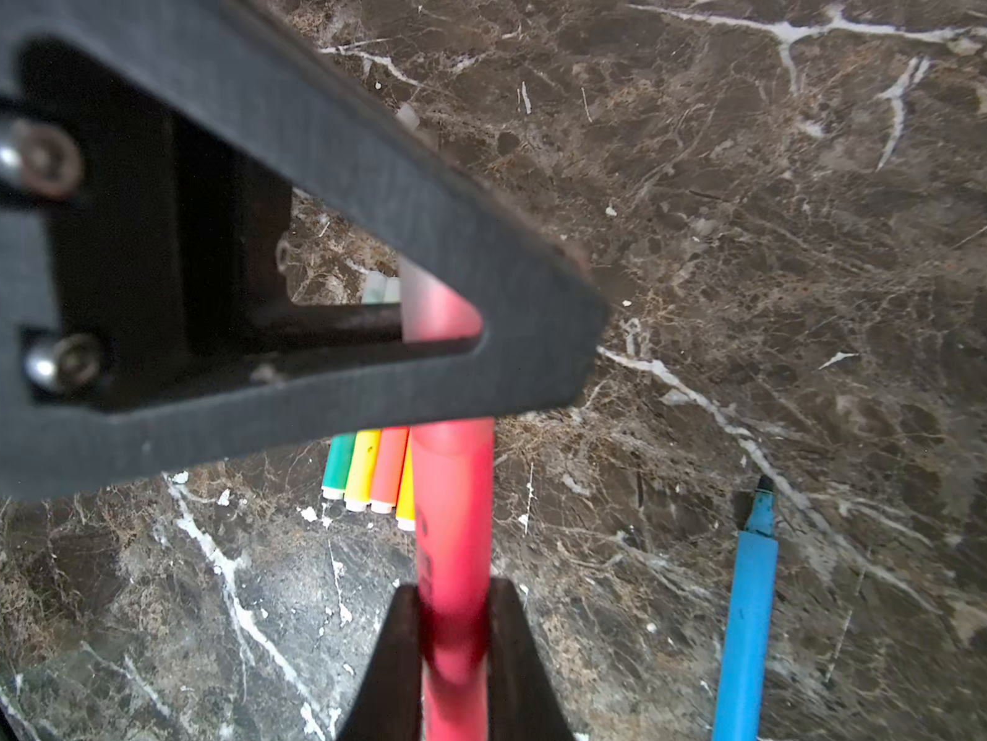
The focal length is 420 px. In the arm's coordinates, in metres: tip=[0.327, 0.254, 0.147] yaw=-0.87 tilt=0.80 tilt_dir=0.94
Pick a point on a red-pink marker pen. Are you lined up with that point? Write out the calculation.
Red-pink marker pen: pixel (454, 502)
Where the gripper would land if it went straight down: (456, 607)
Error right in the picture ≈ 0.005 m
Error up in the picture ≈ 0.021 m
Picture right, in the arm's axes = (cos(yaw), sin(yaw)) = (cos(-0.87), sin(-0.87)) = (0.645, -0.764)
Picture up, in the arm's axes = (-sin(yaw), cos(yaw)) = (0.764, 0.645)
Move = error right * picture right + error up * picture up = 0.005 * (0.645, -0.764) + 0.021 * (0.764, 0.645) = (0.019, 0.010) m
Goal = tip + move = (0.327, 0.254) + (0.019, 0.010) = (0.346, 0.264) m
Length of the move = sqrt(0.019^2 + 0.010^2) = 0.021 m
Lined up (within 0.02 m)? 0.021 >= 0.02, so no
